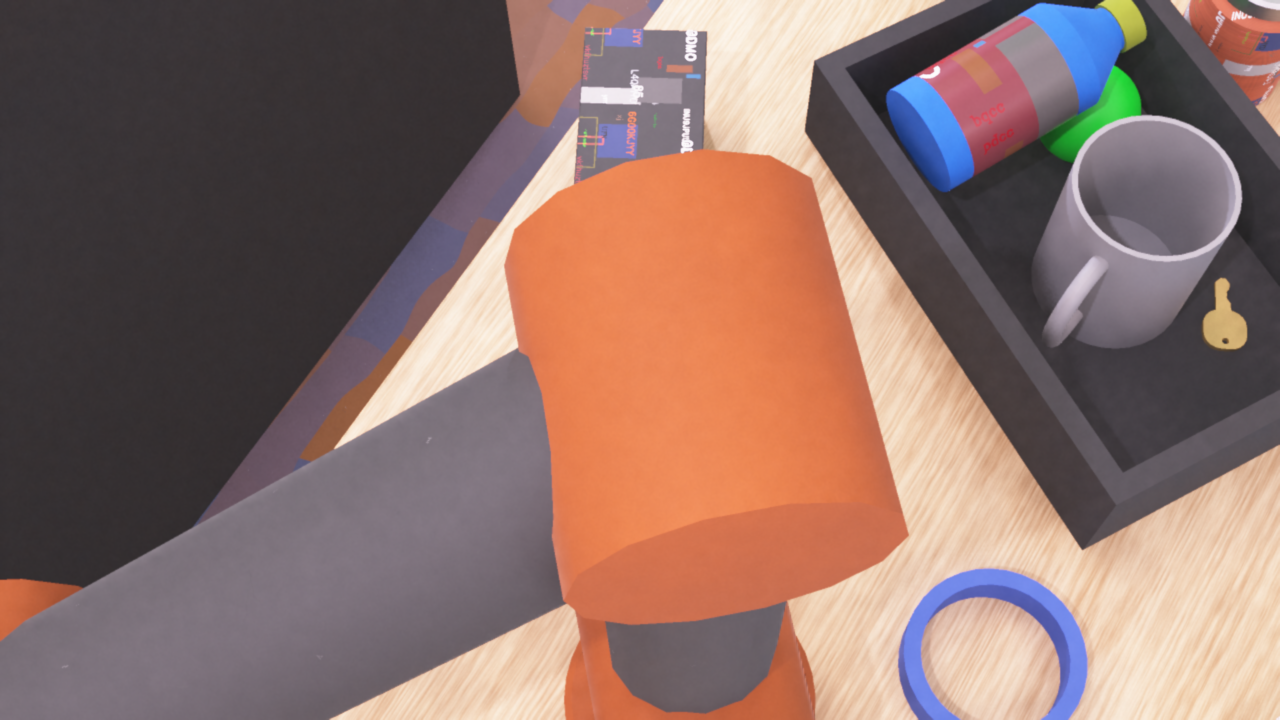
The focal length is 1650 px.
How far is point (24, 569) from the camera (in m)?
1.312
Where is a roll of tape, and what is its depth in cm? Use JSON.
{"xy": [1013, 594], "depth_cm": 86.8}
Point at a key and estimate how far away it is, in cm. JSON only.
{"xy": [1223, 322], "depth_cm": 93.9}
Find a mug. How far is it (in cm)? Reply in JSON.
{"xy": [1143, 210], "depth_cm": 95.2}
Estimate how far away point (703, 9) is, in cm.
104.1
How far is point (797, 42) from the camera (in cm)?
102.9
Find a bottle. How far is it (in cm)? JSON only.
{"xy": [1010, 87], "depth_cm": 88.2}
